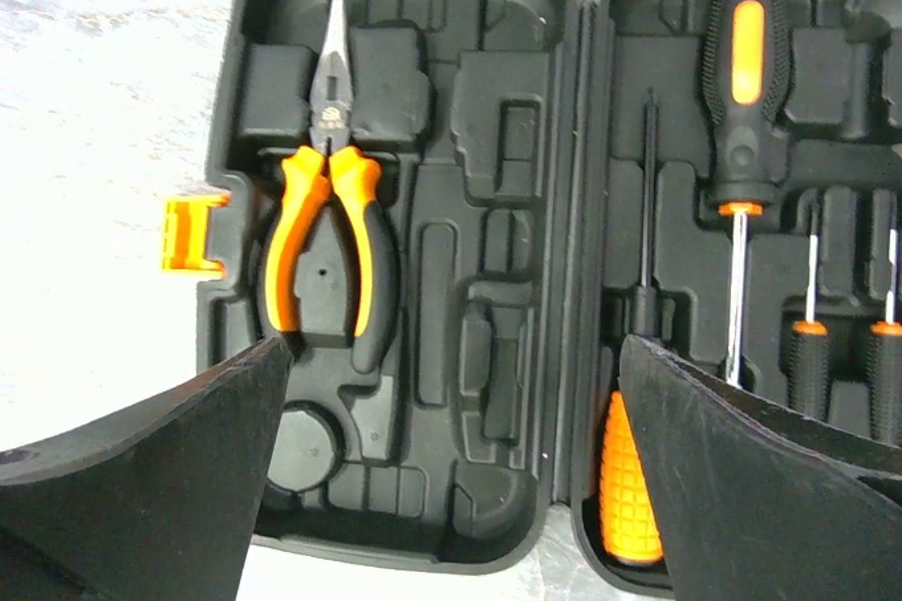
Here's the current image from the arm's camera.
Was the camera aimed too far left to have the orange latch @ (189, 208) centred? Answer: No
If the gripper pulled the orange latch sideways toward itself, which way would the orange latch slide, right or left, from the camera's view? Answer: Right
